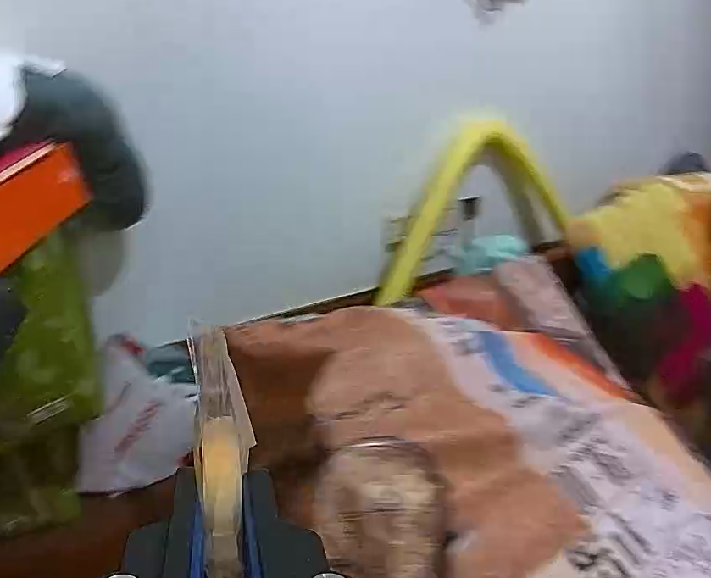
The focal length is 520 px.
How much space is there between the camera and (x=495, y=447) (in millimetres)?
469

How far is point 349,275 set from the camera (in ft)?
4.534

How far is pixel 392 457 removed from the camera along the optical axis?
1.430 ft

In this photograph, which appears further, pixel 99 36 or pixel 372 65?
pixel 372 65

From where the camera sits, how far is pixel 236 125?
3.483 ft

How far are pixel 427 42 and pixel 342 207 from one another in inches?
18.48

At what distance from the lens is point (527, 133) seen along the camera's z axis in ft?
4.728

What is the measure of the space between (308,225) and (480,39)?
0.682 metres

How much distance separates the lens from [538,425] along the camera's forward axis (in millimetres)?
489

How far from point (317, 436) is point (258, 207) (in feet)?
2.690

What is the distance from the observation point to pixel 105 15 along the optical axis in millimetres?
827

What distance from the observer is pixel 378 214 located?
4.376ft

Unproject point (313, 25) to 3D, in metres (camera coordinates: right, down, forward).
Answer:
(-0.056, -0.570, 1.035)

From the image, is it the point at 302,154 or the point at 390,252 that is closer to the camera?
the point at 302,154

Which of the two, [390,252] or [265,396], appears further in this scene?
[390,252]

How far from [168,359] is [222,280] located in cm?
23.1

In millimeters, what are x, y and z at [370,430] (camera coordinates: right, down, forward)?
(16, 123, 449)

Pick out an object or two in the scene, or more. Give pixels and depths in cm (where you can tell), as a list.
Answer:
- clear plastic wrapper (219, 440)
- white bag (136, 424): 90.5 cm
